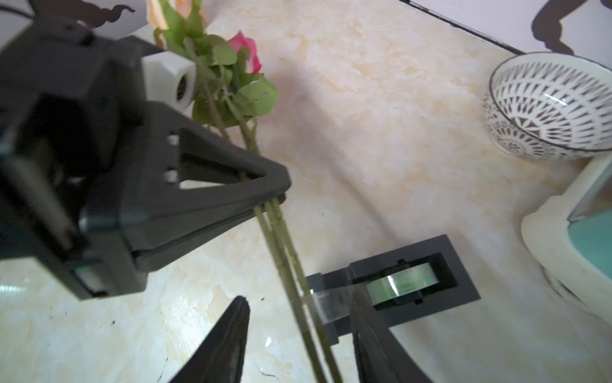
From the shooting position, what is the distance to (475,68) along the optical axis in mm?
300

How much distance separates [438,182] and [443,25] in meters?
0.272

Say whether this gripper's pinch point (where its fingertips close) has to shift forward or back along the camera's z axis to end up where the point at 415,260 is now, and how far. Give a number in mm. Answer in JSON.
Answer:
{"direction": "forward", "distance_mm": 65}

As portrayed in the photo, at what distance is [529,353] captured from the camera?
0.172 meters

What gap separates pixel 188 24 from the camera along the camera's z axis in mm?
184

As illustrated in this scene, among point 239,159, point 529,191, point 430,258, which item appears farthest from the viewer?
point 529,191

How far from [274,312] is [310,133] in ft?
0.661

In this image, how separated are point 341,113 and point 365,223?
148 mm

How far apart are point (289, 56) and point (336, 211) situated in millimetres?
266

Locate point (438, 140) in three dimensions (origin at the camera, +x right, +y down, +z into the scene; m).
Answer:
(0.171, -0.050, 0.260)

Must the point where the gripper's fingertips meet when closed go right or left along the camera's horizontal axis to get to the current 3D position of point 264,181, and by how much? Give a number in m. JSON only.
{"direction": "left", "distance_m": 0.019}

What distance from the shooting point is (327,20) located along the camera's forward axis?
389 mm

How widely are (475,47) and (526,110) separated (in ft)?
0.435

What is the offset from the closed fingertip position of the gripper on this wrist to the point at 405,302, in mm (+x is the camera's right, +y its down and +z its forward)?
(73, 25, 52)

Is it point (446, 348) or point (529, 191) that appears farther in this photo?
point (529, 191)

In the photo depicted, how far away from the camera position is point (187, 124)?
110mm

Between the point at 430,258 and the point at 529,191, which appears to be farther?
the point at 529,191

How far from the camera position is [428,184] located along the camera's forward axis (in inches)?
9.42

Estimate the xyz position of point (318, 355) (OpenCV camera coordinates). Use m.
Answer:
(0.009, 0.073, 0.098)

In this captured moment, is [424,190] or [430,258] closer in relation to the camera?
[430,258]

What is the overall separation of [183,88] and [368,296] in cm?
19.6

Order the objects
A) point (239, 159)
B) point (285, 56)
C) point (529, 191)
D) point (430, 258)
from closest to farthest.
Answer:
point (239, 159) < point (430, 258) < point (529, 191) < point (285, 56)

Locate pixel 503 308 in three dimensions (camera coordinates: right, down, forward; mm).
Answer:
(178, 100, 185)

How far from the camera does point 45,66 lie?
2.43 inches

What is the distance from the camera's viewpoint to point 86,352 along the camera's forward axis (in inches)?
8.35

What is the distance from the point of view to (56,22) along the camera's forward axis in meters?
0.074

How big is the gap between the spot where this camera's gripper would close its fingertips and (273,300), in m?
0.130
